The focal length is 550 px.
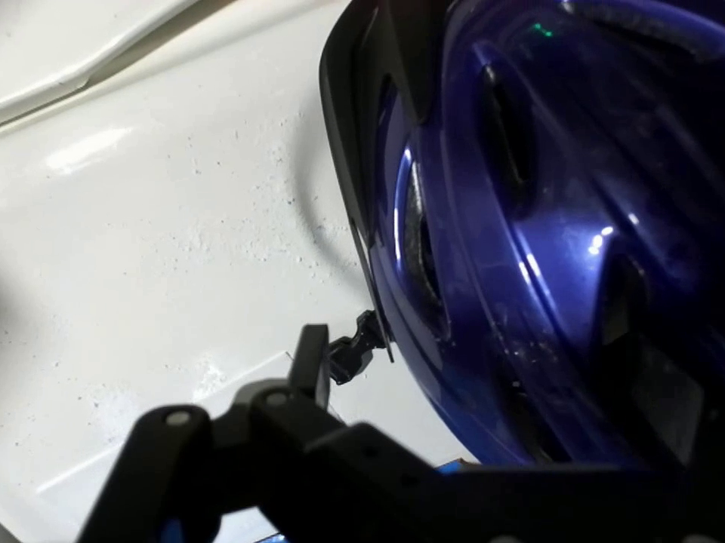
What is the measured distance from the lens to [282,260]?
0.279 m

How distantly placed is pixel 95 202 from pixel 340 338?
137 mm

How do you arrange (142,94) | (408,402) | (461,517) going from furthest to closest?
(408,402) → (142,94) → (461,517)

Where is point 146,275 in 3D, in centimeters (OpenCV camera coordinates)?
(-10.5, 0.2, 27.3)

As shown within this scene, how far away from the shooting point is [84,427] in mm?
306

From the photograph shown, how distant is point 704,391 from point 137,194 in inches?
9.17

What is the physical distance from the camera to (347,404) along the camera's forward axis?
0.322m

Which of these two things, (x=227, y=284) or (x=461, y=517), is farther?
(x=227, y=284)

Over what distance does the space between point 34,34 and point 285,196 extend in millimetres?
126

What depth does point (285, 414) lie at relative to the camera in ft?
0.361

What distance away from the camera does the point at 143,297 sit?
0.277m

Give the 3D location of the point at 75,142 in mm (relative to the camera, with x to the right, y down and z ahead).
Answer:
(-126, -57, 247)

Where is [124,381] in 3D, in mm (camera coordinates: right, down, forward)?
(-126, 58, 296)

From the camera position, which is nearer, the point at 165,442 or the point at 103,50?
the point at 165,442

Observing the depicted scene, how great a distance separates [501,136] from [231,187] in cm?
15.5

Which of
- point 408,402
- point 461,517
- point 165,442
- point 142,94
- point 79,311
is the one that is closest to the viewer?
point 461,517

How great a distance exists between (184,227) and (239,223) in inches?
1.01

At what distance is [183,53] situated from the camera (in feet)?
0.807

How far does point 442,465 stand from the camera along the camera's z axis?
350 millimetres

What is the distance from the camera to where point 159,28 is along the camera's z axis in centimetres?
24.9

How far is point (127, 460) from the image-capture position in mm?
97

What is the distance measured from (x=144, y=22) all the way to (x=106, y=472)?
242 millimetres

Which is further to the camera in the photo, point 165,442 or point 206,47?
point 206,47
